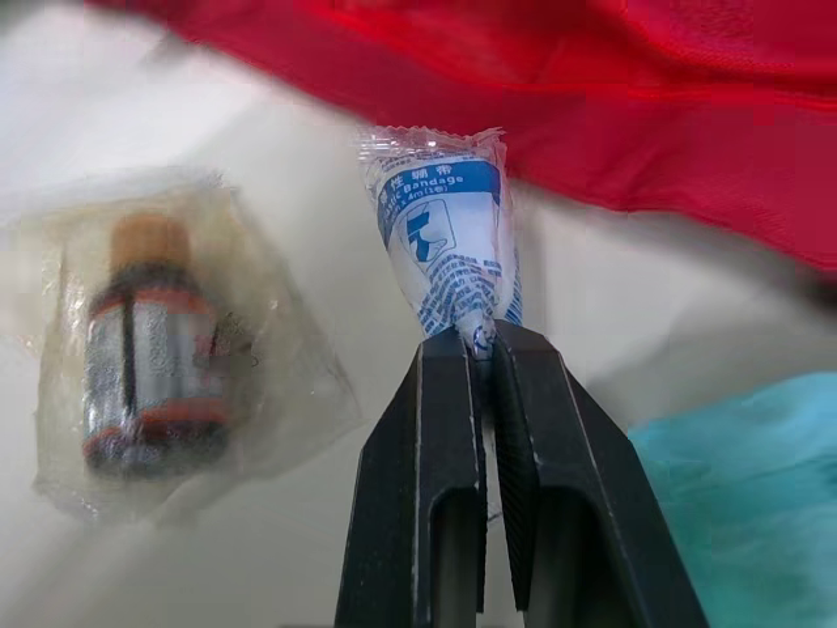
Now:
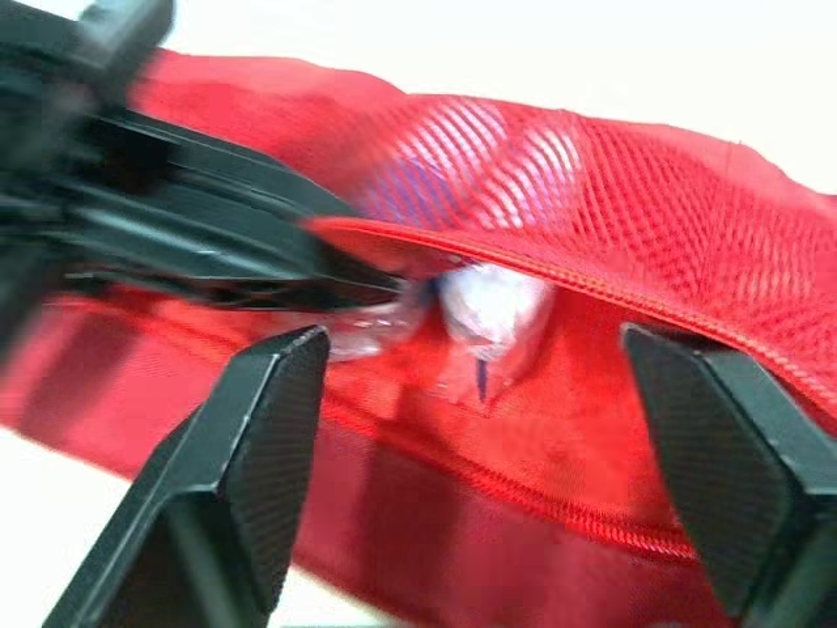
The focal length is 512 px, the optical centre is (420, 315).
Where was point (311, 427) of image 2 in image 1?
on the gripper
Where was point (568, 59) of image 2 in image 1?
out of view
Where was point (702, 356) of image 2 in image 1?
on the gripper
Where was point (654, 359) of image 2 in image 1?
on the gripper
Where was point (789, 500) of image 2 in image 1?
on the gripper
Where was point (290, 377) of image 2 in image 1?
on the gripper
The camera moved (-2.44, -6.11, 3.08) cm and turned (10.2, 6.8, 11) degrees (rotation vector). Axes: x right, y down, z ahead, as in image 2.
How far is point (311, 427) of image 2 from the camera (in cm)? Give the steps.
Same point in image 1: it moves with the camera, so can't triangulate
Depth ≈ 8.6 cm
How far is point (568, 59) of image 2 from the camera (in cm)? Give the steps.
Same point in image 1: out of view, so can't triangulate
Depth ≈ 24.7 cm
